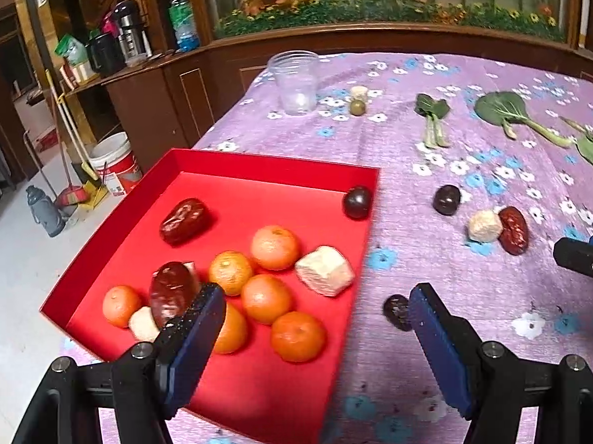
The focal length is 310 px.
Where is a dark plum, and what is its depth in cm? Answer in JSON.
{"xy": [358, 202], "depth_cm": 26.1}
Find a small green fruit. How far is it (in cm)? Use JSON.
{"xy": [358, 107], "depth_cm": 42.4}
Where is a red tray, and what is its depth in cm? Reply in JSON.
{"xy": [239, 388], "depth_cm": 16.5}
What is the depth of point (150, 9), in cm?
114.6
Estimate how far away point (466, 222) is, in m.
0.258
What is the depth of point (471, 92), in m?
0.479
